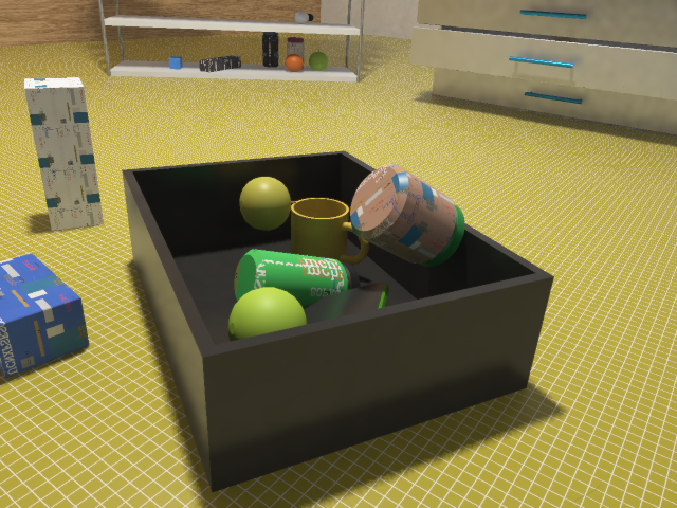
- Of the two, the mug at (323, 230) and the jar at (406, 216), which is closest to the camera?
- The jar.
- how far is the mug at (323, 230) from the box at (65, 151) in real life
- About 14.8 in.
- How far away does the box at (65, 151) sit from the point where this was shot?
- About 29.6 in.
